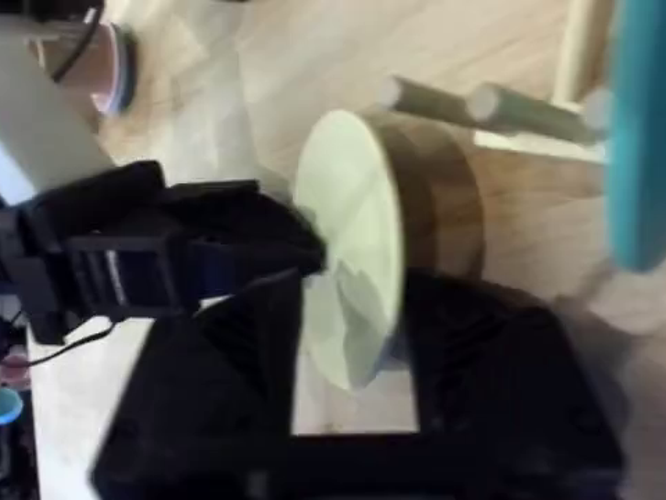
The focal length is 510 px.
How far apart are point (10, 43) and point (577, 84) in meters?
0.28

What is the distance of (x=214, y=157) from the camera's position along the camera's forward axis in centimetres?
33.8

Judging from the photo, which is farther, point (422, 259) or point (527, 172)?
point (422, 259)

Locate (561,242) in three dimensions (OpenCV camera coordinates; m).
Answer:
(0.073, -0.002, 0.160)

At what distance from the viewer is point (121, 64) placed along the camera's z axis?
16.98 inches

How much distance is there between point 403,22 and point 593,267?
0.405 feet

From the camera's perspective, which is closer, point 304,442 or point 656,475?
point 304,442

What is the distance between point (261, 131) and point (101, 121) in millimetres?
302

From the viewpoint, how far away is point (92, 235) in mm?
217

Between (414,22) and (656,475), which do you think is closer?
(656,475)

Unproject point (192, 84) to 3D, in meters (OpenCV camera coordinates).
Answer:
(-0.099, -0.117, 0.359)

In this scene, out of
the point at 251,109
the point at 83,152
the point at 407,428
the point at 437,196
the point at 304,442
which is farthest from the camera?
the point at 251,109

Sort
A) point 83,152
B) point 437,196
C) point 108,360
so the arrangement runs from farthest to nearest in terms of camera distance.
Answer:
point 108,360 > point 83,152 > point 437,196

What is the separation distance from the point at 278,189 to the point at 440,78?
119 millimetres

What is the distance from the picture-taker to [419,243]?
205 millimetres

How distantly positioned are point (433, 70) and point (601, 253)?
9.4 centimetres

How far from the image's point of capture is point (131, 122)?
1.495ft

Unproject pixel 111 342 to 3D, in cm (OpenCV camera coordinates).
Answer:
(-22.7, 9.5, 53.1)

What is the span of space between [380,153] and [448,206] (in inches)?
1.44

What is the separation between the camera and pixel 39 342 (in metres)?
0.24

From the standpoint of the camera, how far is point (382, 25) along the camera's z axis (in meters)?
0.22

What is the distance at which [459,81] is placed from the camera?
18.7cm

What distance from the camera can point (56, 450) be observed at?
76.1cm
